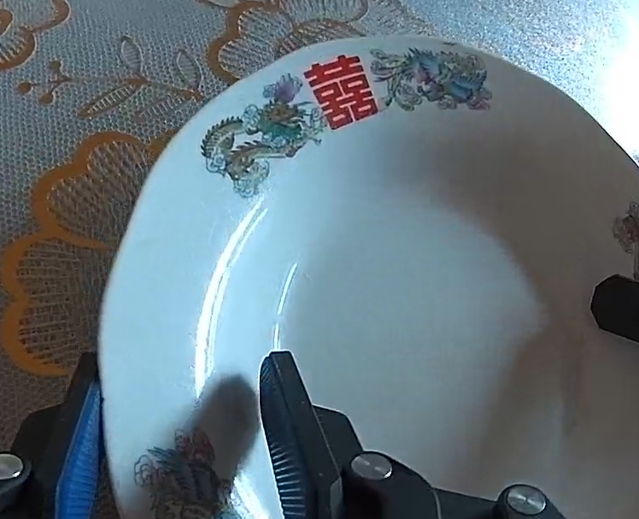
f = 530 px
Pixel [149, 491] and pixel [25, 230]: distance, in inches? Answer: 3.6in
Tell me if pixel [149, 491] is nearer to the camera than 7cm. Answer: No
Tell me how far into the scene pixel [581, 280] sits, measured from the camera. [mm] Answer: 172mm
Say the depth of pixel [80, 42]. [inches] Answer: 6.6in
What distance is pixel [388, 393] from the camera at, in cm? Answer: 14.6cm
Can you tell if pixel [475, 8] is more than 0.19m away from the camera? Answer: Yes
